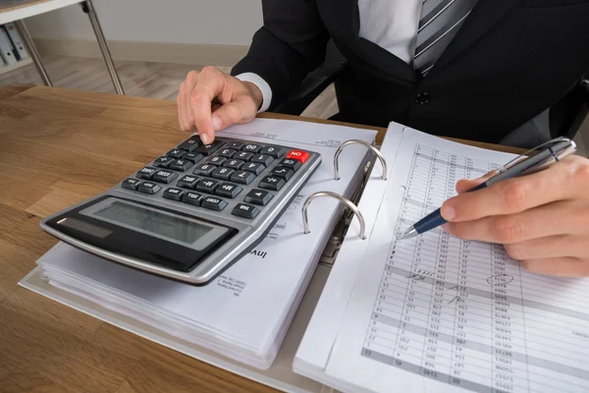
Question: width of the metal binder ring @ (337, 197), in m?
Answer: 0.044 m

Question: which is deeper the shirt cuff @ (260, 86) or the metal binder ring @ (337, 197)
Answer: the shirt cuff

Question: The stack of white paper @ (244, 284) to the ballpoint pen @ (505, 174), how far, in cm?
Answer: 18.1 cm

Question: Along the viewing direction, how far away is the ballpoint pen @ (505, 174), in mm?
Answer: 283 mm

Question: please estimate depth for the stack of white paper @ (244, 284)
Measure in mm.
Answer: 301 mm

